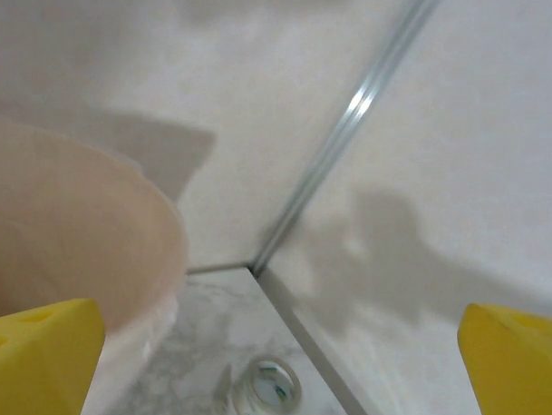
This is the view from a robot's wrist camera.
For this image, is the camera closer to pixel (227, 295) or not, when compared with pixel (450, 211)? (Y/N) N
If I'm looking through this camera, how far away is pixel (267, 272)? Answer in meters. No need to be exact. 0.86 m
Pixel (296, 124) — depth? Answer in meters. No need to be exact. 0.63 m
Based on this photo, what's the distance between pixel (296, 124) and pixel (390, 28)? Answer in meters. No need to be exact. 0.23 m
Is pixel (377, 38) more than 0.9 m from where the picture was taken? (Y/N) N
For this image, determine the depth of pixel (382, 147). Answer in meters. No need to be exact. 0.66 m
Looking at this photo, what's the depth of pixel (390, 28)? Answer in meters. No need to be exact. 0.61 m
